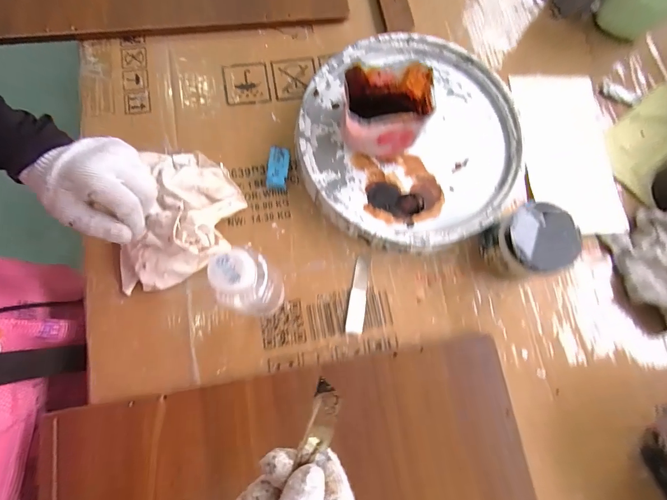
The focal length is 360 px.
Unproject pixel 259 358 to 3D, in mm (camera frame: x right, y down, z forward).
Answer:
(-85, 125, 419)

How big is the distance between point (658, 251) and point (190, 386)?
587 millimetres

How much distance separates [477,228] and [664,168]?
0.291m

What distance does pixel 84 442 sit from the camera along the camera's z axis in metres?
0.369

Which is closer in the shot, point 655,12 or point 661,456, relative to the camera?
point 661,456

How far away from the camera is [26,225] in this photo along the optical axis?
0.799 m

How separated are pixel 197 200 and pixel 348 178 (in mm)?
188

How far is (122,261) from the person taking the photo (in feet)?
1.364

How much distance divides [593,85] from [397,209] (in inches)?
13.62

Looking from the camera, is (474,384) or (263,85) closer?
(474,384)

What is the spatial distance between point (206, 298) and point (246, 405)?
5.07 inches

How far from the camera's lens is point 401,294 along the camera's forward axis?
1.468 ft

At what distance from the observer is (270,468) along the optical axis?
0.220m

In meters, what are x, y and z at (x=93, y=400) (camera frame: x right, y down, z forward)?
(-0.252, 0.158, 0.385)

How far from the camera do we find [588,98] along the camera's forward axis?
1.611 ft

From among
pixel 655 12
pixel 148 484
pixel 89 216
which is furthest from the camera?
pixel 655 12

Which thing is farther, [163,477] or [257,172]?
[257,172]

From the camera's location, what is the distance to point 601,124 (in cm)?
49.1

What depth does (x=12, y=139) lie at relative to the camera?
13.13 inches

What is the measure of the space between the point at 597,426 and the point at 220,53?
0.673m

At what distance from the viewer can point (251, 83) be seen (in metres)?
0.495

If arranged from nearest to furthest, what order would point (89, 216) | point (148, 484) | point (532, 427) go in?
point (89, 216) → point (148, 484) → point (532, 427)

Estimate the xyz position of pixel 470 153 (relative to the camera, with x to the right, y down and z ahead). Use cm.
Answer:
(17.8, -12.6, 46.7)
